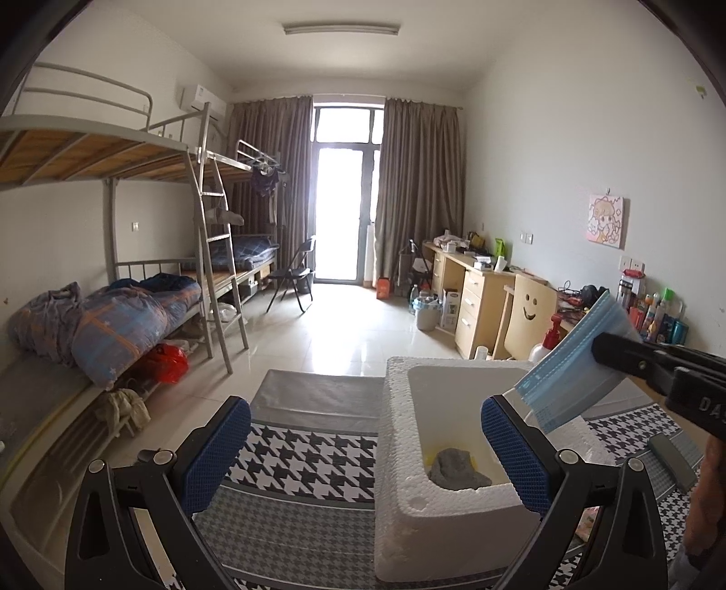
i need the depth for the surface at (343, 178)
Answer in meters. 3.482 meters.
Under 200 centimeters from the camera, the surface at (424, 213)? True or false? False.
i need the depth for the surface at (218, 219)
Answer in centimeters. 168.7 centimeters.
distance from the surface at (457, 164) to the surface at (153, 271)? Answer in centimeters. 376.8 centimeters.
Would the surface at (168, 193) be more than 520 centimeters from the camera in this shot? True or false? False.
